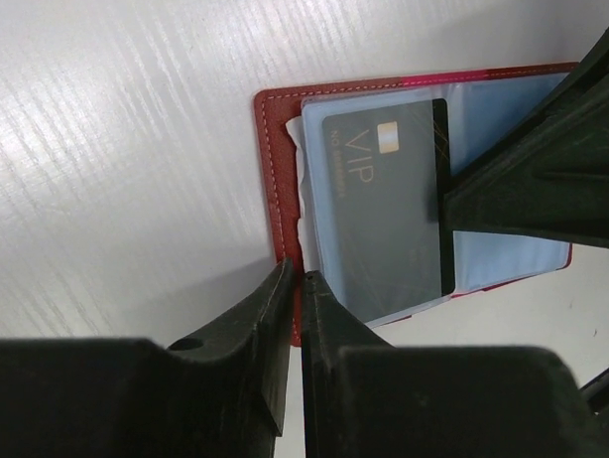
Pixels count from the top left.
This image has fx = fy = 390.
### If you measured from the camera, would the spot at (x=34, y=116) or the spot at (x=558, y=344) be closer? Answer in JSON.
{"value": "spot at (x=34, y=116)"}

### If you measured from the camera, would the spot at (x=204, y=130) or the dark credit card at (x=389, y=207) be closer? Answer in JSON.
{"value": "spot at (x=204, y=130)"}

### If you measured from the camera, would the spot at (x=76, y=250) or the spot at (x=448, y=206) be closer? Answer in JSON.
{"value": "spot at (x=76, y=250)"}

